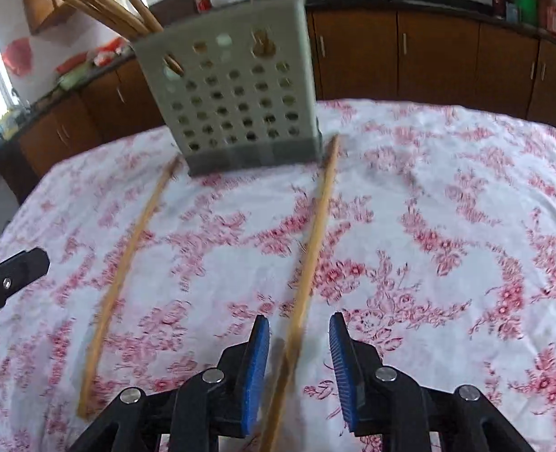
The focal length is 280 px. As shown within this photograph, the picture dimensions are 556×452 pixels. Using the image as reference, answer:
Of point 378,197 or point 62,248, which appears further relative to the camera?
point 62,248

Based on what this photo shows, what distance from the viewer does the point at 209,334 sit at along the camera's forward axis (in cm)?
13.8

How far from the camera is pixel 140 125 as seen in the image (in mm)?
1490

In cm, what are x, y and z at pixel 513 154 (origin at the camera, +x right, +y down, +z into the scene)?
(23.7, -8.2, 20.3)

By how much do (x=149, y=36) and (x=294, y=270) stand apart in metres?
0.193

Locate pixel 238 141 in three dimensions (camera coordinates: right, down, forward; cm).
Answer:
(-3.3, -7.0, 22.3)

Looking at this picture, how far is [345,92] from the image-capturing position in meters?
1.204

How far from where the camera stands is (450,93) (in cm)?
105.8

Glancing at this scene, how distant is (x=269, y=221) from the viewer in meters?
0.189

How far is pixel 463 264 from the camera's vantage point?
13.5 centimetres

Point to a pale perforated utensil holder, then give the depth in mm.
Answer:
(232, 104), 198 mm

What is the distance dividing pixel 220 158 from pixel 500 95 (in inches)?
58.95

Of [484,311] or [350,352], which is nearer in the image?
[350,352]

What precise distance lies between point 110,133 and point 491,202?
198.8cm

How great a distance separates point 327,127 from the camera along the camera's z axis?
0.269m

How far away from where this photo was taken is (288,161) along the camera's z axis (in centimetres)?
23.2

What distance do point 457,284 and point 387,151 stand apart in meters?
0.138

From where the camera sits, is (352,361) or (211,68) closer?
(352,361)
